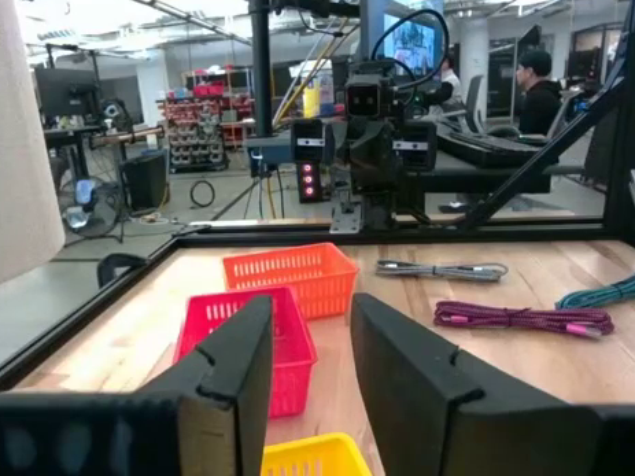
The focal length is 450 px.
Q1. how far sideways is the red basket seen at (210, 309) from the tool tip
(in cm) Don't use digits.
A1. seven centimetres to the left

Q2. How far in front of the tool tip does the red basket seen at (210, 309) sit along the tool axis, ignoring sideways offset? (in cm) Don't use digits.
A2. twenty-eight centimetres

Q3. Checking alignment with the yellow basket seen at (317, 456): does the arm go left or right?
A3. right

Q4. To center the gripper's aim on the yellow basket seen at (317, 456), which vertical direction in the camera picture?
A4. down

